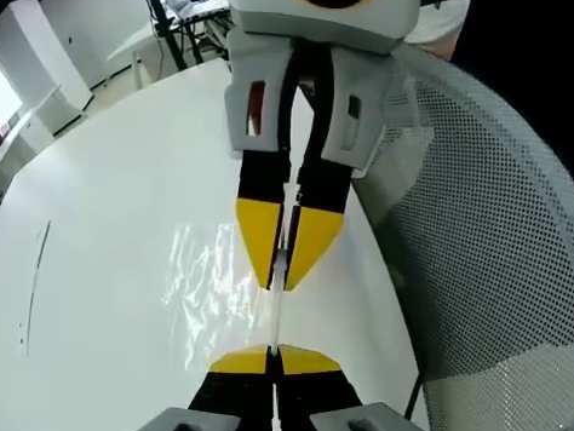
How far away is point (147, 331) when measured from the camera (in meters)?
0.23

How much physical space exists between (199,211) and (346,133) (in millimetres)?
247

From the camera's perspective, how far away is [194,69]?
616 mm

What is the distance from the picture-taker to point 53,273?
0.986 ft

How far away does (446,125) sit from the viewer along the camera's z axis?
0.19m

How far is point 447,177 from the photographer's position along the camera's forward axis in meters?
0.20

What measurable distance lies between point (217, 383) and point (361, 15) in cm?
14.0

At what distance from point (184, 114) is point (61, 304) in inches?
16.81

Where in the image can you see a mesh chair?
(493, 286)

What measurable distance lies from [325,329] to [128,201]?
1.121ft

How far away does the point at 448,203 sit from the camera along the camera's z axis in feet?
0.68

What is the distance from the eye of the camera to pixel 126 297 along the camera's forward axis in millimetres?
261

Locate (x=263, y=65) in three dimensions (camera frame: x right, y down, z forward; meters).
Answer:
(-0.010, -0.069, 0.103)

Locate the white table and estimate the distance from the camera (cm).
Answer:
(105, 250), 30.7 cm

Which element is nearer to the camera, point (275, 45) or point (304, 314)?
point (275, 45)

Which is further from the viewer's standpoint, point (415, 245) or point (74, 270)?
point (74, 270)

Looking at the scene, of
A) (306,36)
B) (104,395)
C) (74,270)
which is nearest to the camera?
(306,36)

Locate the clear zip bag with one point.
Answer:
(208, 286)

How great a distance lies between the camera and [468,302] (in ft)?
0.60

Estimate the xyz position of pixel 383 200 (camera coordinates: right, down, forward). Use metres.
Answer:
(0.112, -0.018, 0.283)
